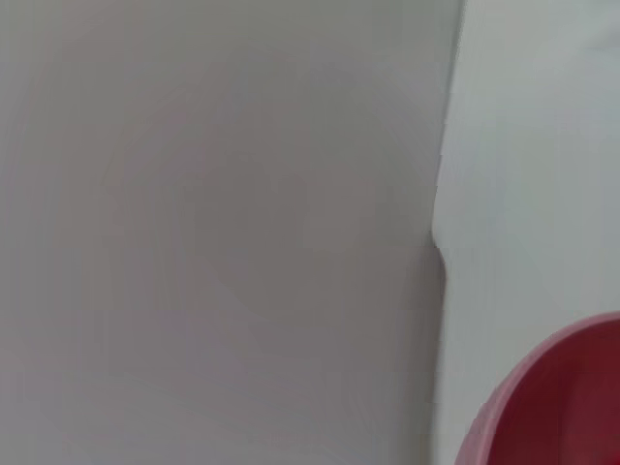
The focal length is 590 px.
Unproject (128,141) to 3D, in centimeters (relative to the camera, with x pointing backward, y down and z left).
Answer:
(-38.5, -6.1, 11.4)

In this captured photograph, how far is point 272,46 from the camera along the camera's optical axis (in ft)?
1.49

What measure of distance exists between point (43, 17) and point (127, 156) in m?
0.10

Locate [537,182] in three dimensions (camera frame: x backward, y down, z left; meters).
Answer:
(-0.426, -0.038, -0.167)

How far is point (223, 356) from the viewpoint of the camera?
0.38m

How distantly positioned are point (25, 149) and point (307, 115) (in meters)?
0.21

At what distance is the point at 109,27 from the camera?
394 mm

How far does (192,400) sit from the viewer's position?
37.0 centimetres

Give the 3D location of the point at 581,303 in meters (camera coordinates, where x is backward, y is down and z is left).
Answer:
(-0.360, 0.042, -0.168)

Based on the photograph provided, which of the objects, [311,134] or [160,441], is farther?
[311,134]

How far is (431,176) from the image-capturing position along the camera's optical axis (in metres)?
0.53

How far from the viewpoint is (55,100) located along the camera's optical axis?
1.204 feet

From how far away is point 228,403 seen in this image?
0.38 m

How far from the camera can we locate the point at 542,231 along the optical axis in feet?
1.33

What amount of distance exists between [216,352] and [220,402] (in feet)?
0.10

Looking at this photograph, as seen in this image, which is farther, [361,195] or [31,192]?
[361,195]

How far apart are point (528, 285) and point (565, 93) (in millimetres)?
150

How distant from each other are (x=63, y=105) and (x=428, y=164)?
30.6cm

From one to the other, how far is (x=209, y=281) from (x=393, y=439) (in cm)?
18.8

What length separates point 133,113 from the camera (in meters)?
0.39
